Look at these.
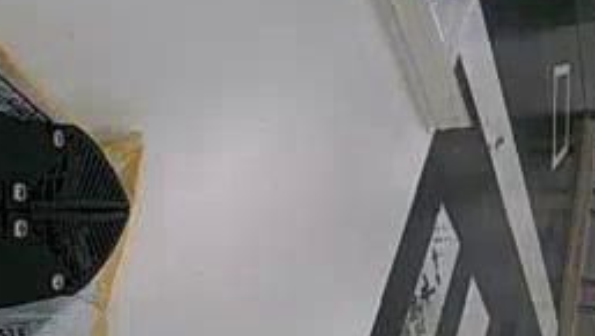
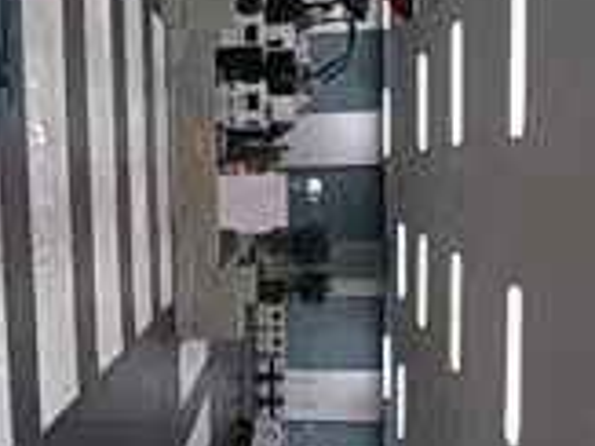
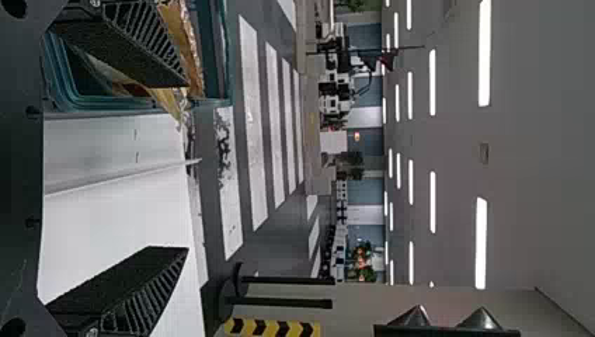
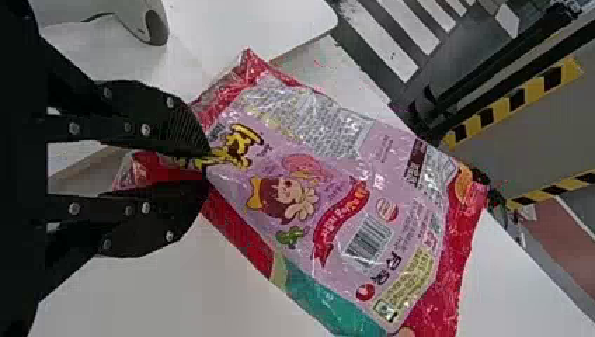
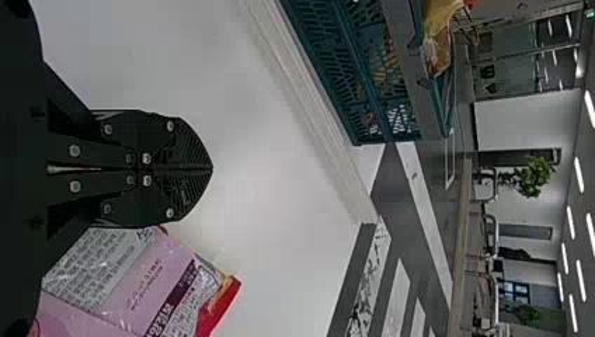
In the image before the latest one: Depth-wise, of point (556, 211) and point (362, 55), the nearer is point (362, 55).
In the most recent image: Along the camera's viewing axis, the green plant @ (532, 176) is 22.7 feet out.
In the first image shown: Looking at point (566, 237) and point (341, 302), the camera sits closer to point (341, 302).
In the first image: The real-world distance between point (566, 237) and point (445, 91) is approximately 21.7 feet.
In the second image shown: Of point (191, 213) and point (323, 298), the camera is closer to point (191, 213).
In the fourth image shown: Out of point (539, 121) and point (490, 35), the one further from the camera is point (490, 35).
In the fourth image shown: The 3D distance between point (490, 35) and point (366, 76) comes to 11.9 feet.
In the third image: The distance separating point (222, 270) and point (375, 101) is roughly 39.8 feet.
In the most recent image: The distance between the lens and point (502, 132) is 28.9 feet.
